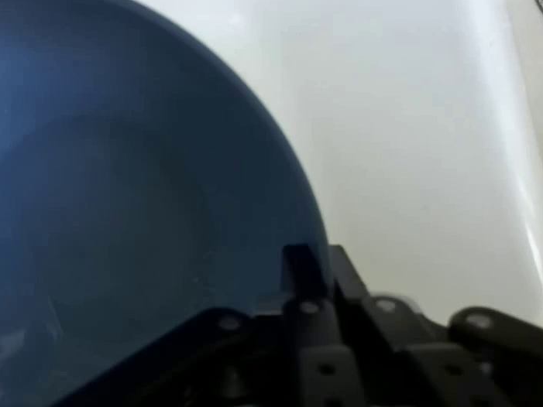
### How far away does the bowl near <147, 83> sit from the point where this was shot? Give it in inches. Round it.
roughly 7 in

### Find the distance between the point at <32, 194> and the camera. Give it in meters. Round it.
roughly 0.20 m

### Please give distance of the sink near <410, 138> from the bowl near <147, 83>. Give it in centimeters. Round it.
roughly 33 cm

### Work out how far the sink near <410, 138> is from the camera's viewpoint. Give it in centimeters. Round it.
roughly 48 cm

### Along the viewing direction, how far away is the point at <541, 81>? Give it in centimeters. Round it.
roughly 50 cm

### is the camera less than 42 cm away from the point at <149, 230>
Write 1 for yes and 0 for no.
1

